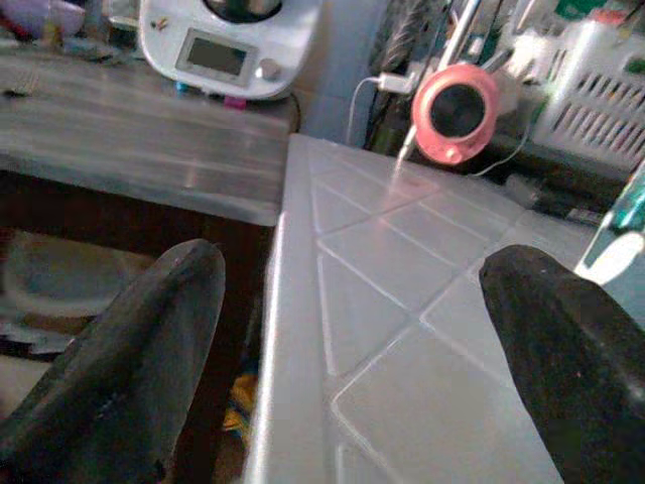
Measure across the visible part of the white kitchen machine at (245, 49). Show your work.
True size: about 26.4 cm
Opposite edges: (143, 49), (308, 49)
Apparent size = 308 - 143 = 165 px
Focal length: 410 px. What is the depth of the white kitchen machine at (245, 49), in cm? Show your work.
Depth = focal length * true size / apparent size = 410 * 26.4 / 165 = 65.6 cm
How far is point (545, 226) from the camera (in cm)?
52.2
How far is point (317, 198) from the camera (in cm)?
39.6
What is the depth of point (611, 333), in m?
0.06
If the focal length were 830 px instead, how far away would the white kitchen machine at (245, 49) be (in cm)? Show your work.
Depth = focal length * true size / apparent size = 830 * 26.4 / 165 = 132.8 cm
